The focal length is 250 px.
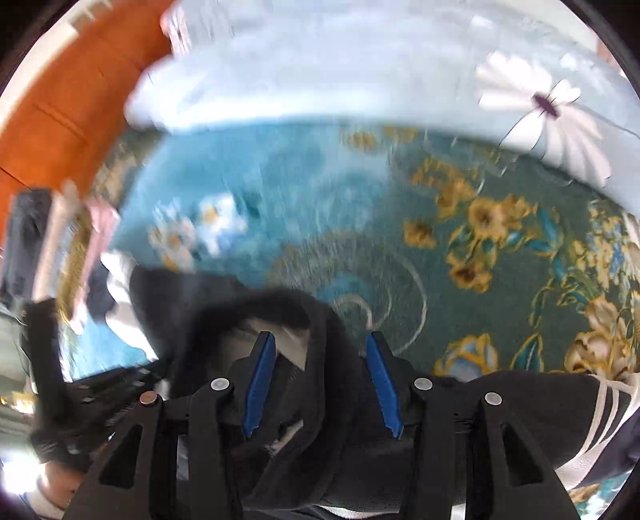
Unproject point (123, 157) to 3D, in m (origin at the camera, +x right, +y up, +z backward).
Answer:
(-0.675, 0.402, -0.572)

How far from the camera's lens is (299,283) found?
24.3cm

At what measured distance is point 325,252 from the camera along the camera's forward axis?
0.24 m

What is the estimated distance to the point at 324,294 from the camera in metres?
0.23

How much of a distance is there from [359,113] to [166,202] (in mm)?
357

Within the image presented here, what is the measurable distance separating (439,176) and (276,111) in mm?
259

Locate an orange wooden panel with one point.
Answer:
(52, 120)

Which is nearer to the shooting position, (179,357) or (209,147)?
(179,357)

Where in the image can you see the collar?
(320, 360)

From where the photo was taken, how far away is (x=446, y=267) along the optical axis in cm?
19.8

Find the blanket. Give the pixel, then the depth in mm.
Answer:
[480,248], 191 mm

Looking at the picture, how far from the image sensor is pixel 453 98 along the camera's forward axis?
0.20 m

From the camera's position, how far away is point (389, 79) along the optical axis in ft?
0.77

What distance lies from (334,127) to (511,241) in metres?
0.25

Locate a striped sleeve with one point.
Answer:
(599,416)

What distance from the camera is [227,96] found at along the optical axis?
0.34 m

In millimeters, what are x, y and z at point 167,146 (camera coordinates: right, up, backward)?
(-366, 308, -452)

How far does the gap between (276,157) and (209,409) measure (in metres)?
0.31

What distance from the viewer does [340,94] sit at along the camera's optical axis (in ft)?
0.86

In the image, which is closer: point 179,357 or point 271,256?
point 179,357

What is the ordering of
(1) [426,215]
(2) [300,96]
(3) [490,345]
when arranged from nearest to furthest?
(3) [490,345] → (1) [426,215] → (2) [300,96]
